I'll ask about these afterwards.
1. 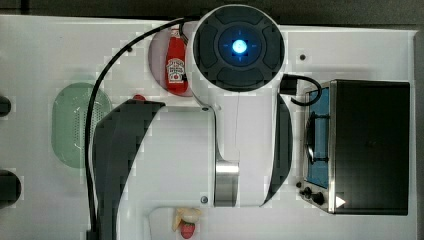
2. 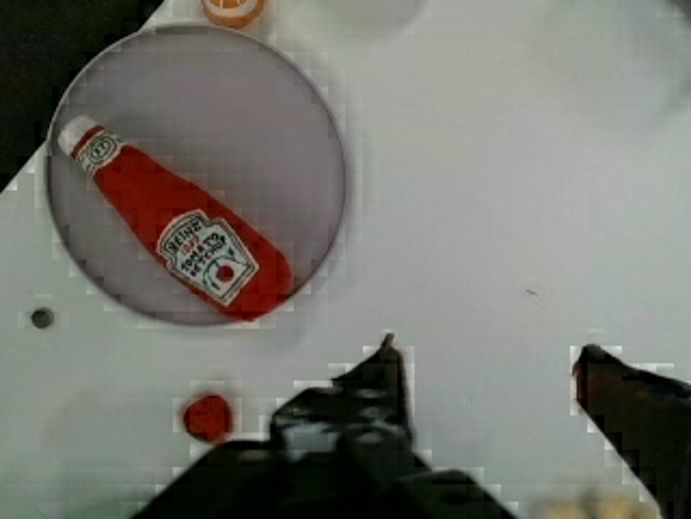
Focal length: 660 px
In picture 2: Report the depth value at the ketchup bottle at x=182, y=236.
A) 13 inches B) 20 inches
B) 20 inches
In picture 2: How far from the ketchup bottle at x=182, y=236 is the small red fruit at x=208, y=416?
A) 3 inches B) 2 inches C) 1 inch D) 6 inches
D) 6 inches
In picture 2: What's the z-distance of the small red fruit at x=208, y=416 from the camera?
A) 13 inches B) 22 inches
B) 22 inches
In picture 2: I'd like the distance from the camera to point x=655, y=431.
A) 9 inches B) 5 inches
B) 5 inches
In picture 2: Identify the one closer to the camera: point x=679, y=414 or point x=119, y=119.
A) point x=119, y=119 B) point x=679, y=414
B) point x=679, y=414
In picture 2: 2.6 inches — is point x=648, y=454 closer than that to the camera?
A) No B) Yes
A) No
